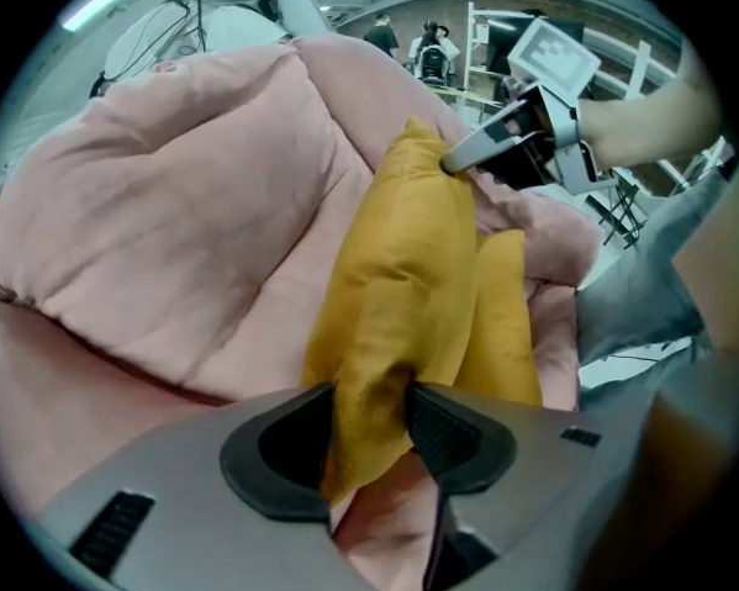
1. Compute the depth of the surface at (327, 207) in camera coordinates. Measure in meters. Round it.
The surface at (327, 207) sits about 0.21 m away.
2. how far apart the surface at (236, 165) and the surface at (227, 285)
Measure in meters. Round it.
Around 0.09 m.
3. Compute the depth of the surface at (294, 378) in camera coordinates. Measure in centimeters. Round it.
15 cm from the camera.
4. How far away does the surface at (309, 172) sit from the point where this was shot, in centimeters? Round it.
The surface at (309, 172) sits about 17 cm away.
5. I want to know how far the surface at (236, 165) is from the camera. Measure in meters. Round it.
That's 0.10 m.
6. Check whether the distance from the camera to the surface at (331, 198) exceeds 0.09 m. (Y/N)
Y.
